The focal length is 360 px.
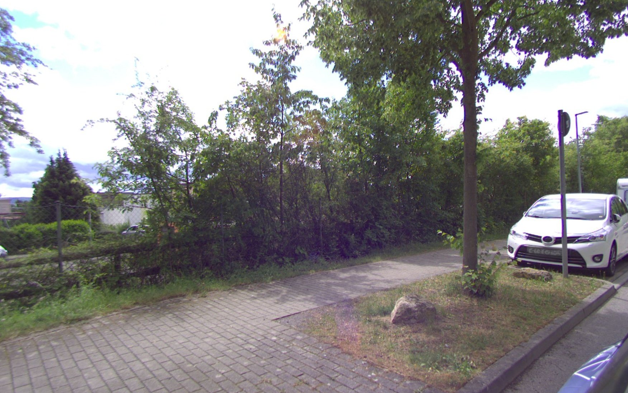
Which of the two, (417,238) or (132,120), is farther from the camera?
(417,238)

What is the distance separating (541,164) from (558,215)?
36.2ft

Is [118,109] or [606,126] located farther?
[606,126]

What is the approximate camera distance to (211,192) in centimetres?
728

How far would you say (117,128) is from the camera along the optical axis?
5.96 metres

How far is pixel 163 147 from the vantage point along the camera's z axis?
20.9 feet

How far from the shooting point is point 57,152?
108 feet

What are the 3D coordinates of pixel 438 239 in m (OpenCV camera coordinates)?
(4.06, 1.35, 11.88)

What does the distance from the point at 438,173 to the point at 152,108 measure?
367 inches

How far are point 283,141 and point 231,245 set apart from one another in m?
2.52

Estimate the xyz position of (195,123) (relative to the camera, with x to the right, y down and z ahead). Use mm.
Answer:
(-2424, -1444, 7221)

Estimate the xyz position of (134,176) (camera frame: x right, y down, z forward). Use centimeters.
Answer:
(-331, -35, 643)

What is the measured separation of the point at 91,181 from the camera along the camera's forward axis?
20.5 feet

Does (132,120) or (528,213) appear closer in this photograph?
(132,120)

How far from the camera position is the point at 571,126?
20.8 ft

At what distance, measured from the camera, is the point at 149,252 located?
630cm

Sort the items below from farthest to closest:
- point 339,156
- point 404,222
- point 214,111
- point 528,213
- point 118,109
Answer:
point 404,222
point 339,156
point 528,213
point 214,111
point 118,109

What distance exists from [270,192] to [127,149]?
125 inches

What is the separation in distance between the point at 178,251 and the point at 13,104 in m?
3.22

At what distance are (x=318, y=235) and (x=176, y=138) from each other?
13.7ft

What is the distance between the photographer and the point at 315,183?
31.8 ft

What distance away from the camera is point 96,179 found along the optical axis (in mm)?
6329

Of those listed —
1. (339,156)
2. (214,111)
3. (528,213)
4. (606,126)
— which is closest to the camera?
(214,111)
